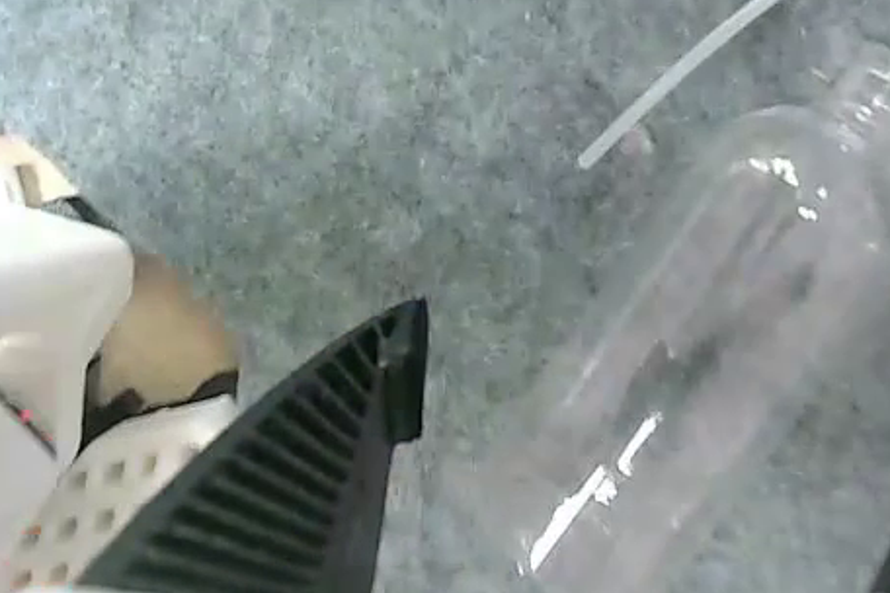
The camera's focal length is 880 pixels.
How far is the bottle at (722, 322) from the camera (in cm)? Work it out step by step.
True span ≈ 4.6 cm
Opposite edges: (633, 253), (805, 387)
Span in pixels = √((805 − 633)² + (387 − 253)²) = 218 px
Distance = focal length × true span / span in pixels = 880 × 4.6 / 218 = 18.6 cm
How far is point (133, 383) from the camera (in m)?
0.195
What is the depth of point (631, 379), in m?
0.189
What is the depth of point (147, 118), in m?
0.196
